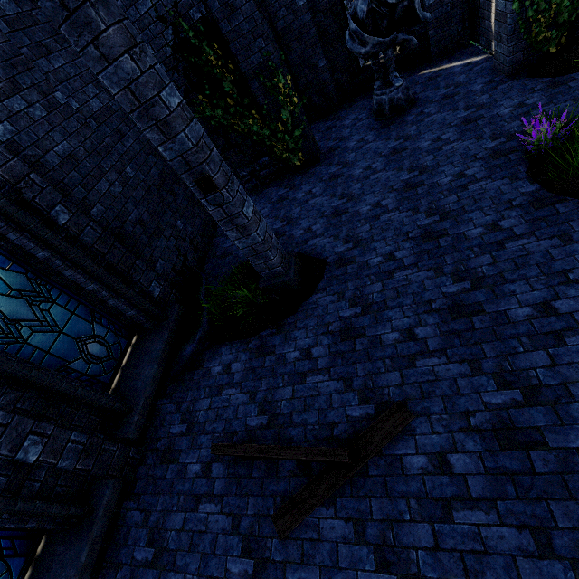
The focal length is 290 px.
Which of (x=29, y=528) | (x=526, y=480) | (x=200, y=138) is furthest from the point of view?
(x=29, y=528)

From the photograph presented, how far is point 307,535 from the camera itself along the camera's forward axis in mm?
3064

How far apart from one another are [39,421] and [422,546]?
14.8 feet

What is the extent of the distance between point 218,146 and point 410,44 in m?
5.35

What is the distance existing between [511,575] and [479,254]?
11.3 ft

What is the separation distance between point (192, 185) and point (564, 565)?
16.8 ft

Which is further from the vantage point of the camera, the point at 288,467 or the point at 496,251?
the point at 496,251

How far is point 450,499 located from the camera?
272cm

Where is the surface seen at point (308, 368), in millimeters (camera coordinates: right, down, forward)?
(274, 1169, 4273)

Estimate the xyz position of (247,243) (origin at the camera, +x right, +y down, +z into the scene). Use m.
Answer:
(-0.66, -0.72, 4.54)

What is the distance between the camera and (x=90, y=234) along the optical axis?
191 inches

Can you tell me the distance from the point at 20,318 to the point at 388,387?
5.12 m

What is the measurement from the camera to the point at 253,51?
6258 millimetres

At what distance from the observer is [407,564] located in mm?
2600

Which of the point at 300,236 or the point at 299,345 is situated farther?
the point at 300,236

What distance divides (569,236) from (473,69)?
6167 millimetres

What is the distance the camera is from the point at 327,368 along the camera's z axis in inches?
163

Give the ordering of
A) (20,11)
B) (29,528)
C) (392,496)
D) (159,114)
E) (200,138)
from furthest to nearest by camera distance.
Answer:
(20,11) > (29,528) > (200,138) > (159,114) > (392,496)

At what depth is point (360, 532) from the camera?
2.88 m

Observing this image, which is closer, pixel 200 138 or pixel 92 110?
pixel 200 138

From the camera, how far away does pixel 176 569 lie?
3.44 meters

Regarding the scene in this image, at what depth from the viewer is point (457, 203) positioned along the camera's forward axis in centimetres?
489

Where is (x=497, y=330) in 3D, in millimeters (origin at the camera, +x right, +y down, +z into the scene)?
(2454, 487, 3422)
